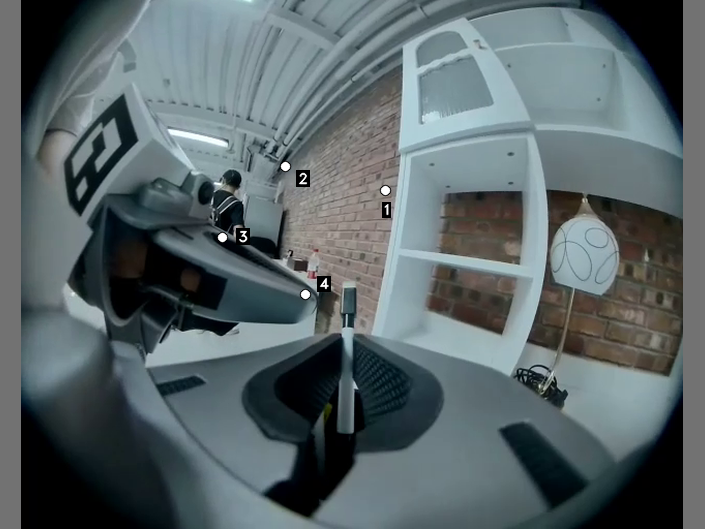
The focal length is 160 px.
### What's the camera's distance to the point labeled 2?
Roughly 272.4 centimeters.

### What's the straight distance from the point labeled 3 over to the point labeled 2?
Roughly 342.7 centimeters.

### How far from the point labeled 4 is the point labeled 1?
Roughly 80.5 centimeters.

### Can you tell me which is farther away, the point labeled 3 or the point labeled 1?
The point labeled 1.

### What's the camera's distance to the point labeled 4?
Roughly 9.7 centimeters.

